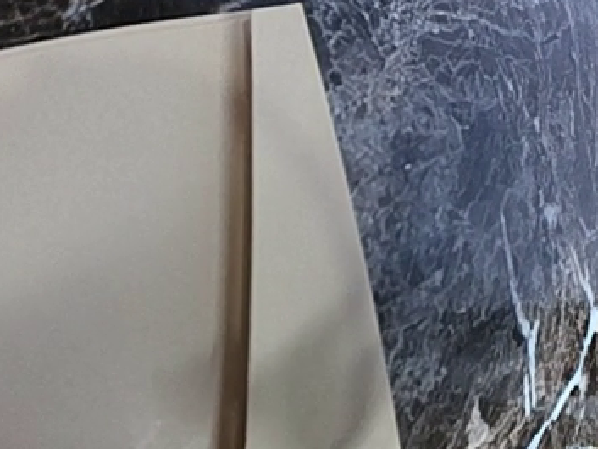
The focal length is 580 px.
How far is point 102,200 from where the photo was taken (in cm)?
7.8

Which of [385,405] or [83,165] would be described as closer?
[83,165]

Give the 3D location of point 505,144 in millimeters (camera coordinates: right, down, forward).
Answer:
(61, -24, 165)

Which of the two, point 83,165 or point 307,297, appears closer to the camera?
point 83,165

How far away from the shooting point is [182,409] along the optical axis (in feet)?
0.28

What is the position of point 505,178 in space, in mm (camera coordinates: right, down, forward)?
(61, -14, 164)

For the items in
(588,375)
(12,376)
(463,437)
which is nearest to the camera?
(12,376)

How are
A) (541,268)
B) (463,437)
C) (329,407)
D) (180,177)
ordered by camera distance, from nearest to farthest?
(180,177)
(329,407)
(463,437)
(541,268)

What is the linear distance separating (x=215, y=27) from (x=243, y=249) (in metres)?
0.04

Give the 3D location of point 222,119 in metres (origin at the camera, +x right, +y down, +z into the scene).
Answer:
(-0.012, -0.017, 0.094)

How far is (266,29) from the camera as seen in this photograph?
0.10m

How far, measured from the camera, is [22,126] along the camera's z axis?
70 millimetres

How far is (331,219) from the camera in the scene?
11.1cm

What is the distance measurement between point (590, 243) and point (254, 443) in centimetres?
17.8

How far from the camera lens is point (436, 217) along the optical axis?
137 millimetres

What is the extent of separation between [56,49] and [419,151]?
8.5 cm

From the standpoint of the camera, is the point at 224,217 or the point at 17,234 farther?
the point at 224,217

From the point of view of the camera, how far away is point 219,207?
0.302 feet

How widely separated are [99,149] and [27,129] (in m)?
0.01

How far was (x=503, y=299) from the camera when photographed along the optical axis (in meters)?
0.16

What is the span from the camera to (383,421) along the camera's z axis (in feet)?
0.40

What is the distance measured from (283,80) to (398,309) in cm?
5.5

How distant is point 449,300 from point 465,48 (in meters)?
0.07
